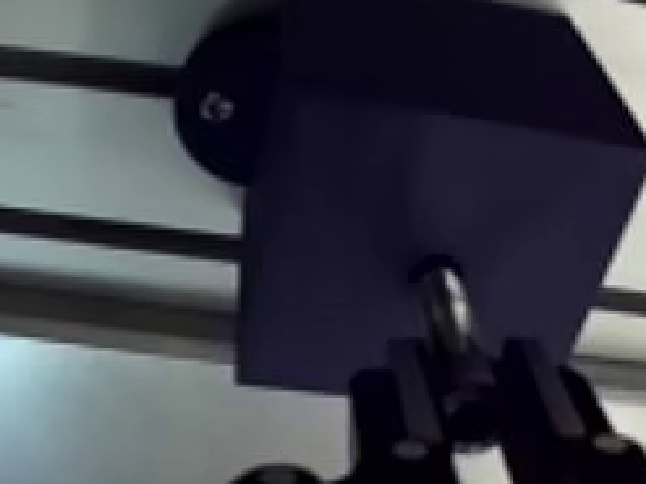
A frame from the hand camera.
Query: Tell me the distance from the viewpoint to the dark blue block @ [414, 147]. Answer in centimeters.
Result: 19.1 cm.
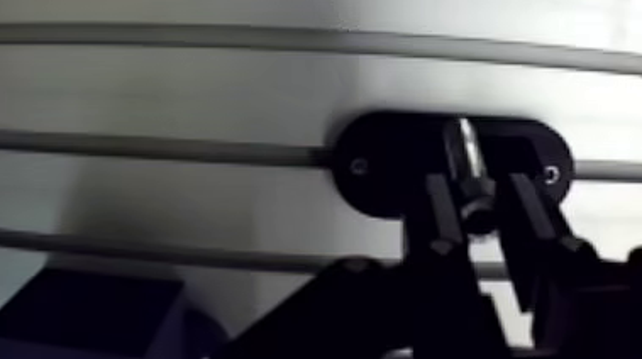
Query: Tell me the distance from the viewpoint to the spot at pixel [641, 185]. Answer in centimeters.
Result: 27.8 cm.
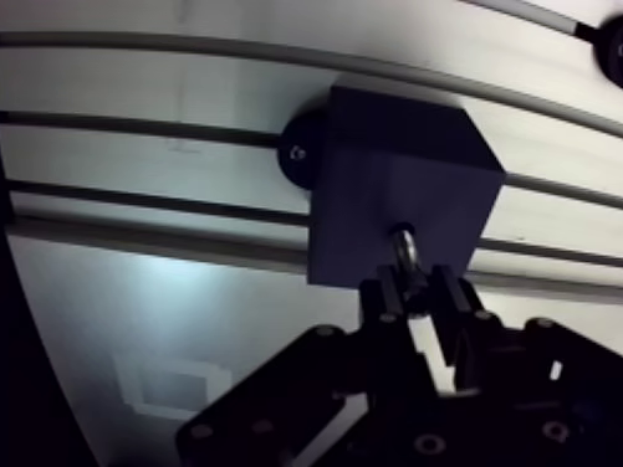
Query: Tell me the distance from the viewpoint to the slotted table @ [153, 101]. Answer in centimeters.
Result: 24.2 cm.
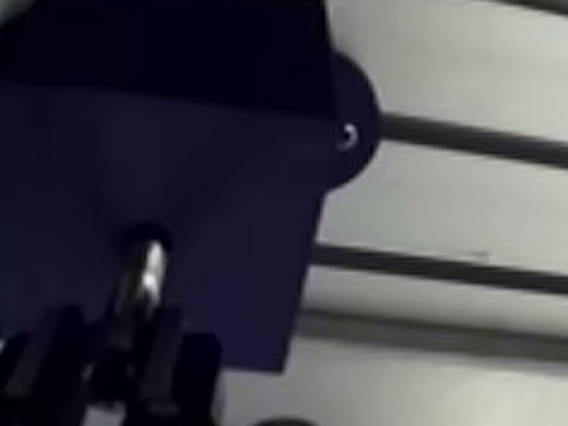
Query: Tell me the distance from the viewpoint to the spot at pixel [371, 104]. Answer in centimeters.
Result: 25.9 cm.
